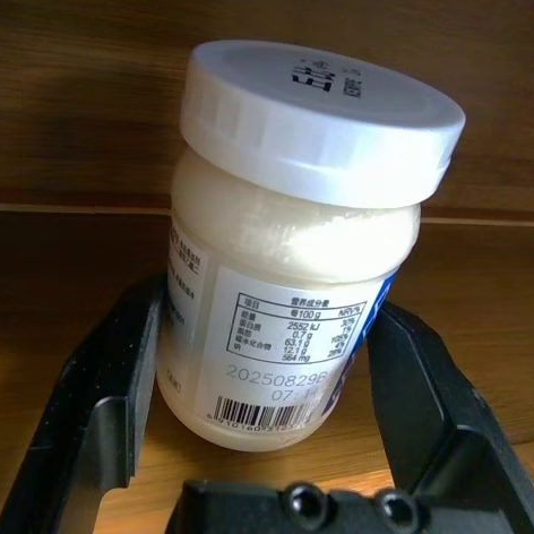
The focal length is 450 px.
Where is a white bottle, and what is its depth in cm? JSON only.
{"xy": [316, 154], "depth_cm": 6.7}
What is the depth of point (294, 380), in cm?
9.5
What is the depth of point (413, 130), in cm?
6.8
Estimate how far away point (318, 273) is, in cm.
7.9
